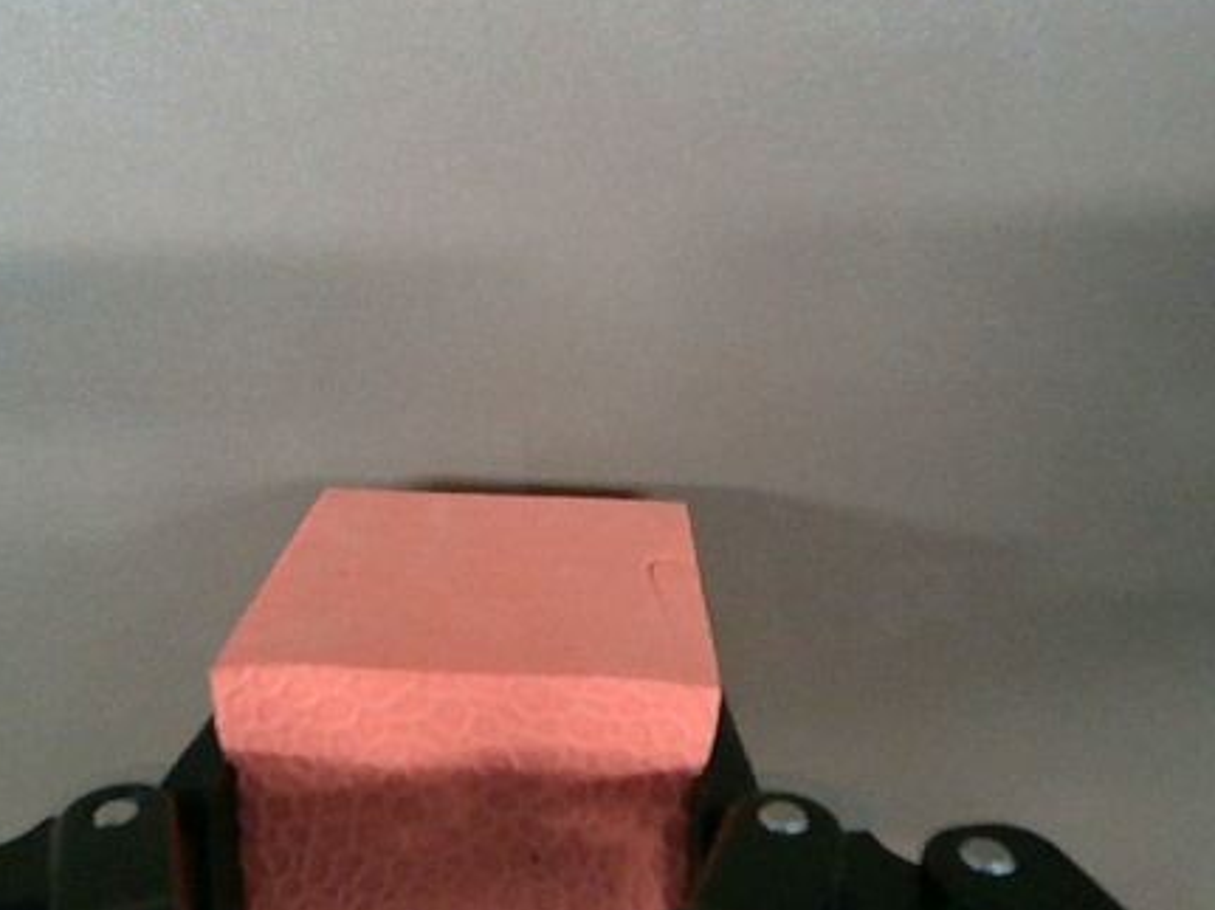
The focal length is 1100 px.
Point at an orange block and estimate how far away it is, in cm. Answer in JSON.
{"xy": [469, 691], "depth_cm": 12.7}
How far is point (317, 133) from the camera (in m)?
0.184
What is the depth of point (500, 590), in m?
0.148
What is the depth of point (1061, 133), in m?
0.176
